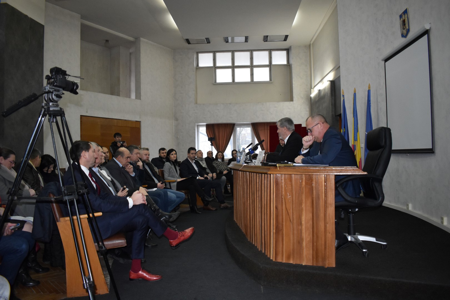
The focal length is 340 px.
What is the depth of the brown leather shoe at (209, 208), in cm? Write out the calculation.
Opposite edges: (203, 208), (217, 208)
True size parallel to the image plane ≈ 26.7 cm
Apparent size = 217 − 203 = 14 px
Depth = focal length × true size / apparent size = 340 × 26.7 / 14 = 648.4 cm
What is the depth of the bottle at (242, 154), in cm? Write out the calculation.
Opposite edges: (244, 148), (241, 163)
True size parallel to the image plane ≈ 20.2 cm
Apparent size = √((244 − 241)² + (163 − 148)²) = 15 px
Depth = focal length × true size / apparent size = 340 × 20.2 / 15 = 457.9 cm
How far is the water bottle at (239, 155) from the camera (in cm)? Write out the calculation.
Opposite edges: (240, 151), (237, 162)
True size parallel to the image plane ≈ 17.3 cm
Apparent size = √((240 − 237)² + (162 − 151)²) = 11 px
Depth = focal length × true size / apparent size = 340 × 17.3 / 11 = 534.7 cm
